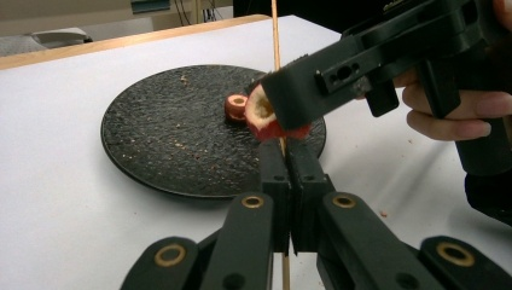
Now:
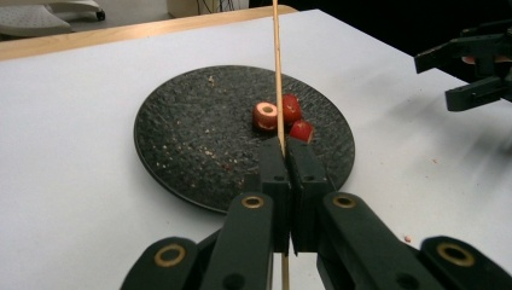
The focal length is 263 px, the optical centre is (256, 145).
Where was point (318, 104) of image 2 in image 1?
hidden
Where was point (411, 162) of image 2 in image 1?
[386, 143]
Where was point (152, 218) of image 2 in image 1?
[120, 209]
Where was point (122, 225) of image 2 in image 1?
[88, 218]
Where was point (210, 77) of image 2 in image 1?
[182, 77]
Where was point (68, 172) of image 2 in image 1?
[34, 172]
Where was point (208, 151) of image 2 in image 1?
[178, 143]
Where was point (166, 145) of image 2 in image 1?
[134, 139]
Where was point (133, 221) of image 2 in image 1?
[99, 214]
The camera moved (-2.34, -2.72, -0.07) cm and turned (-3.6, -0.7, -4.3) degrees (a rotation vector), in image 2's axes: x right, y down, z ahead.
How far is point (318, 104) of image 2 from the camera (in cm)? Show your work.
Match in image 1: hidden, so can't triangulate
Estimated depth ≈ 30.2 cm
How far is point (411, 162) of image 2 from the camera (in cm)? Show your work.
Match in image 1: (386, 143)
Lens distortion: small
With the camera's turn undone = (386, 143) rotated by (3.6, 0.7, 4.3) degrees = (391, 136)
Parallax in y = 136 - 162 = -26 px
Pixels from centre = 136 - 145 = -9 px
Depth = (focal length × move down - pixels from centre × move ahead) / parallax = (263 × (-2.72) - (-9) × (-0.07)) / (-26) = (-715.36 - 0.63) / (-26) = -715.99 / (-26) = 27.5 cm
